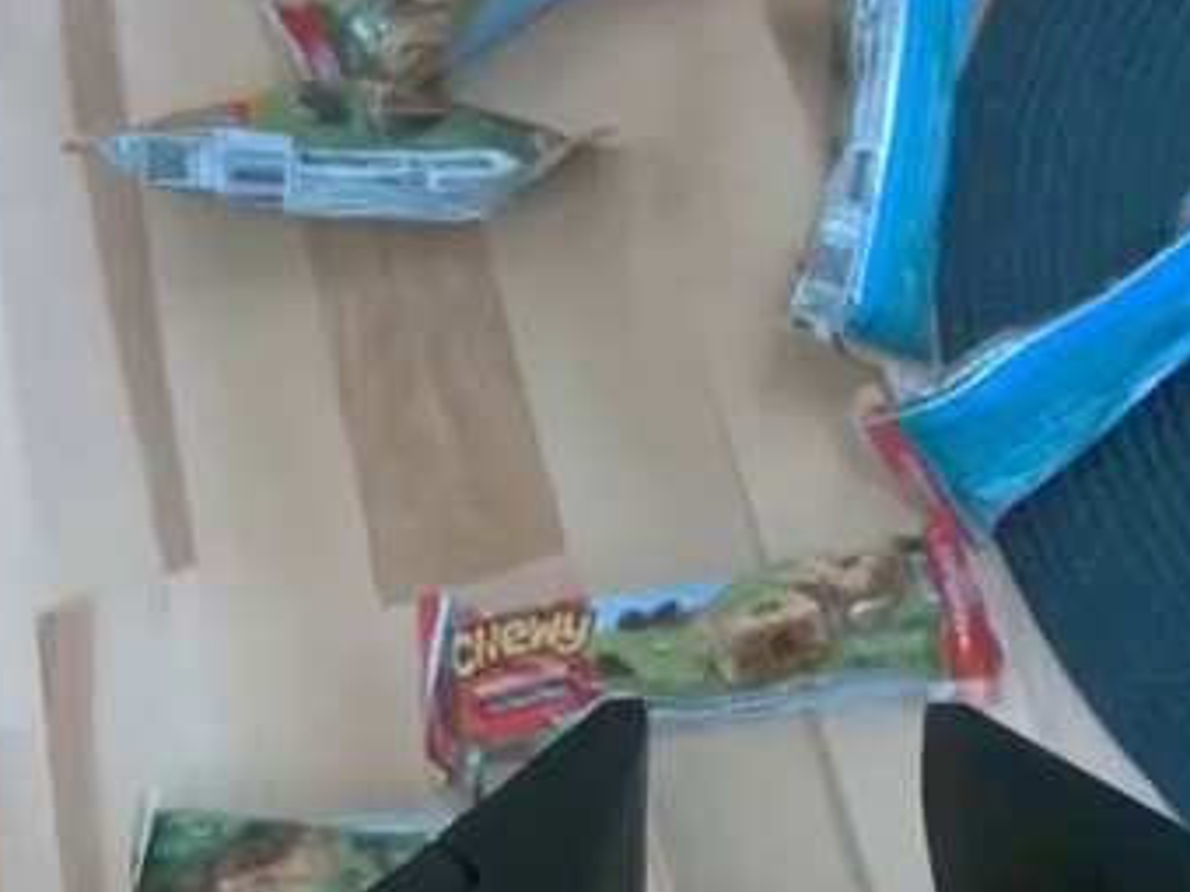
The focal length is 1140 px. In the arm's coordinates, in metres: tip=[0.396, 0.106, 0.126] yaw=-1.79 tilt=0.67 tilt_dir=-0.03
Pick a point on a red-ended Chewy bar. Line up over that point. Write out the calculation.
Red-ended Chewy bar: at (712, 655)
Where the gripper would land: (825, 825)
Error right in the image ≈ -0.022 m
Error up in the image ≈ 0.033 m
Image right, in the arm's axes = (cos(yaw), sin(yaw)) = (cos(-1.79), sin(-1.79)) = (-0.217, -0.976)
Image up, in the arm's axes = (-sin(yaw), cos(yaw)) = (0.976, -0.217)
Move = error right · image right + error up · image up = -0.022 · (-0.217, -0.976) + 0.033 · (0.976, -0.217) = (0.037, 0.014) m
New position = tip + move = (0.396, 0.106) + (0.037, 0.014) = (0.433, 0.120) m
Distance to move = √(0.037² + 0.014²) = 0.040 m
Lined up before the move (within 0.02 m)? 0.040 ≥ 0.02, so no
